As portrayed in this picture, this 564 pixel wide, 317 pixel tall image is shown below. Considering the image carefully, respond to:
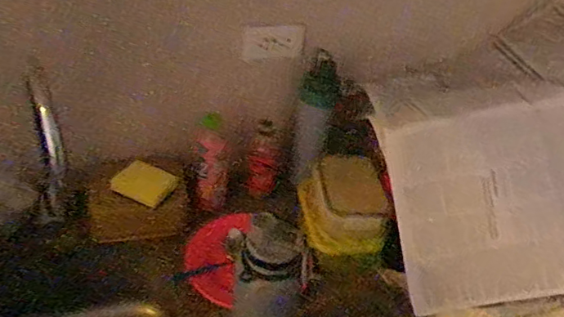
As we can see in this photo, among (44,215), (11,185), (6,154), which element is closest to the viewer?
(6,154)

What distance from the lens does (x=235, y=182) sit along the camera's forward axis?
1066mm

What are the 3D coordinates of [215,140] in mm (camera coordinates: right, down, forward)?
(-129, -36, 1012)

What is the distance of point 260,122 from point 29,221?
455 millimetres

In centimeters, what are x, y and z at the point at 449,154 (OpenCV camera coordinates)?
(28.5, -0.8, 89.3)

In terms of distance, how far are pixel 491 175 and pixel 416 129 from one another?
150mm

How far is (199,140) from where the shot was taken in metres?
0.99

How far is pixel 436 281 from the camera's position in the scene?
2.959 ft

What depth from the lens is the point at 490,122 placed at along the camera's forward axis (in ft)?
2.99

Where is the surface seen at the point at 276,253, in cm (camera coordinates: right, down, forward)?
(-1.0, 17.6, 96.8)

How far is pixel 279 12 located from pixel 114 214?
47.5 cm

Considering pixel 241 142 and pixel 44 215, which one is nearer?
pixel 44 215

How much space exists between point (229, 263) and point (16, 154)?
385 mm

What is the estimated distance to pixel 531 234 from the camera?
88.2 centimetres

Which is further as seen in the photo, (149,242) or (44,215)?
(149,242)

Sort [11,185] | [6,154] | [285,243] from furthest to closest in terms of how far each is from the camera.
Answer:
[285,243] → [11,185] → [6,154]

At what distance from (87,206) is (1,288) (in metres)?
0.20

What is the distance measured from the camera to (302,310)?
91.5cm

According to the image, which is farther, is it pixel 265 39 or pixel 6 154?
pixel 265 39

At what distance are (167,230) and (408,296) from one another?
47.6 cm

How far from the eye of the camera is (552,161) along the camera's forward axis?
88.9cm

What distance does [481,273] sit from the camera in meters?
0.89

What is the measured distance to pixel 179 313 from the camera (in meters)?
0.90
